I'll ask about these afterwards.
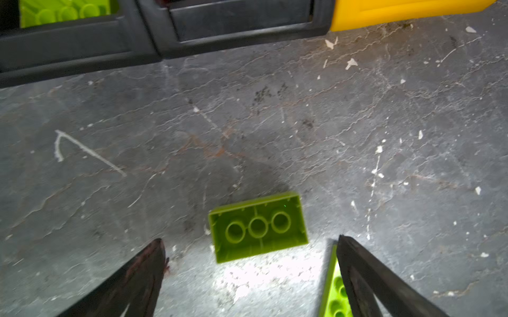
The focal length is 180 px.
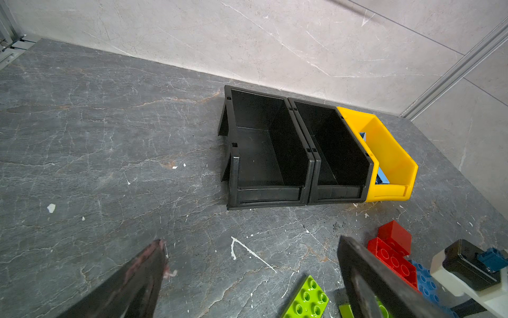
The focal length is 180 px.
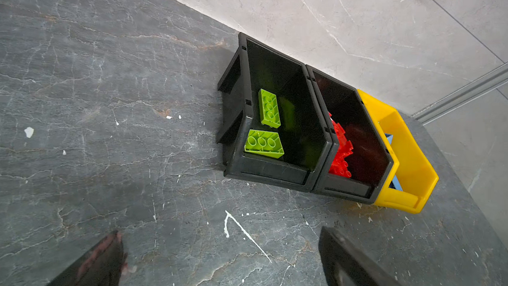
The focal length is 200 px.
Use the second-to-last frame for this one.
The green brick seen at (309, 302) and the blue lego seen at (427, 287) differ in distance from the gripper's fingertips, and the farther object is the blue lego.
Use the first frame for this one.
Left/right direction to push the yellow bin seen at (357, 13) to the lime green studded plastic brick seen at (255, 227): left.
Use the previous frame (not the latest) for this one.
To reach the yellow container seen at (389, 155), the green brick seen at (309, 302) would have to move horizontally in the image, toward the right.
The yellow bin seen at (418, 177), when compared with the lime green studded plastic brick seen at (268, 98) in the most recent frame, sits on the right.
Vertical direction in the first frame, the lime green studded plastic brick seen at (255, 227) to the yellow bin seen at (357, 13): up.
